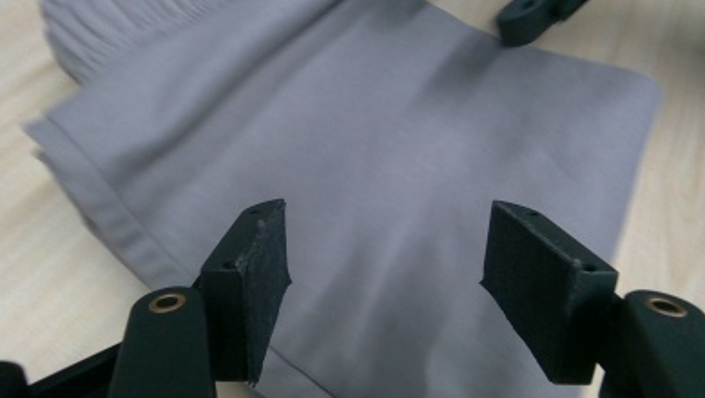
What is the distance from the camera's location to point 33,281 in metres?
0.144

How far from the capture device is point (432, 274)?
14.7 cm

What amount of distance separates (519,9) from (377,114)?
0.244 ft

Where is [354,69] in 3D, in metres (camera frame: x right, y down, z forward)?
(0.001, -0.064, 0.195)

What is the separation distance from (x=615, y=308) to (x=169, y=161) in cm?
14.5

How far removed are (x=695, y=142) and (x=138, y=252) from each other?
0.286 metres

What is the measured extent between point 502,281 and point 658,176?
0.177 metres

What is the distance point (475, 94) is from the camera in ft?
0.667

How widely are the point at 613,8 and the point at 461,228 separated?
22.5 cm

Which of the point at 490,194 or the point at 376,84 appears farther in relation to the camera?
the point at 376,84

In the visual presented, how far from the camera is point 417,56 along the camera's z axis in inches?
8.25

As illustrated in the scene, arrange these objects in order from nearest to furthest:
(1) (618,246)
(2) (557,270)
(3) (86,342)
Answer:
(2) (557,270), (3) (86,342), (1) (618,246)

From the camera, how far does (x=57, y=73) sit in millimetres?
186

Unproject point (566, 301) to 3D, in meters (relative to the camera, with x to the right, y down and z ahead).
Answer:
(0.037, 0.018, 0.067)

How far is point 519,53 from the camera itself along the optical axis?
8.94 inches

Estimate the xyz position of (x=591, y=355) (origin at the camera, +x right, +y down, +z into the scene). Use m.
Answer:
(0.043, 0.028, 0.069)

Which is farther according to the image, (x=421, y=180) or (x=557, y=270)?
(x=421, y=180)

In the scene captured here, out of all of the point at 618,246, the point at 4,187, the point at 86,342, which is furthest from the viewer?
the point at 618,246

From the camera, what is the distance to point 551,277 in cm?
7.2

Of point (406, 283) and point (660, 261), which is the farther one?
point (660, 261)

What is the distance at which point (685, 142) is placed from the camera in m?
0.221

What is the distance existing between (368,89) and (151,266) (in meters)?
0.123

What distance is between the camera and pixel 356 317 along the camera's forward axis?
13.0 cm
